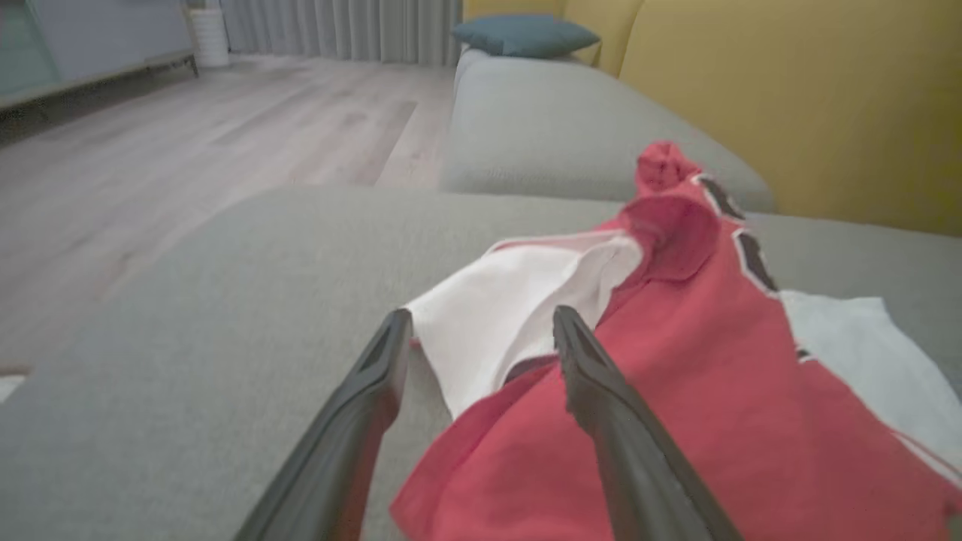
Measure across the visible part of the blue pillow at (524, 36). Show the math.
True size ~ 61.9 cm
Edge pixels: (454, 36), (597, 36)
Size in pixels = 597 - 454 = 143 px
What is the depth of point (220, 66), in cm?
259.7
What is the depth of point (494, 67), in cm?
119.3
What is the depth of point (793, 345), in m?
0.160
